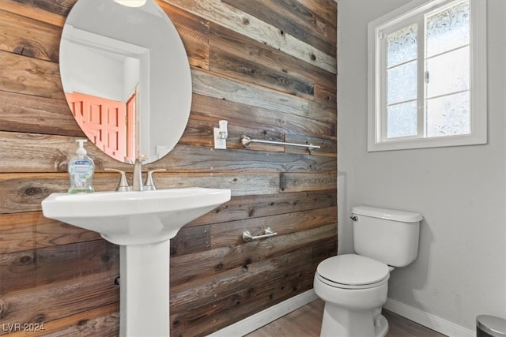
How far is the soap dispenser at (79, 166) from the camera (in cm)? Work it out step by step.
Edge pixels: (80, 138), (81, 192)
Physical size ≈ 20.9 cm
Apparent size = √((81 − 80)² + (192 − 138)²) = 54 px
Focal length ≈ 260 px
Distance from the camera = focal length × physical size / apparent size = 260 × 20.9 / 54 = 100.6 cm
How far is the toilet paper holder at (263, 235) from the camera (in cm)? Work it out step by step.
Edge pixels: (242, 239), (276, 232)
Physical size ≈ 21.5 cm
Apparent size = √((276 − 242)² + (239 − 232)²) = 35 px
Distance from the camera = focal length × physical size / apparent size = 260 × 21.5 / 35 = 159.7 cm
